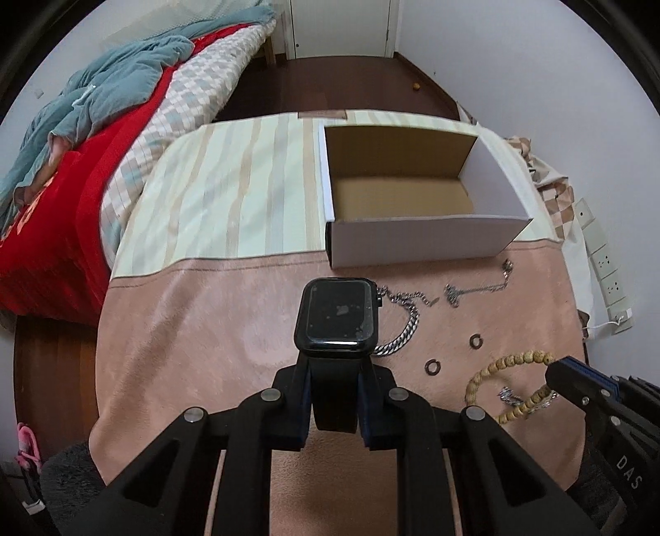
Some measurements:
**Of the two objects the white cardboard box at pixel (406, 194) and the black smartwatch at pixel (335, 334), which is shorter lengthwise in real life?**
black smartwatch

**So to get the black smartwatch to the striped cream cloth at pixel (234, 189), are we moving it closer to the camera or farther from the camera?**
farther

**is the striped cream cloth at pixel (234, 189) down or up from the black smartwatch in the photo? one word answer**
up

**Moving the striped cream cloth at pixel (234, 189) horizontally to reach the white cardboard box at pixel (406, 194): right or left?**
right

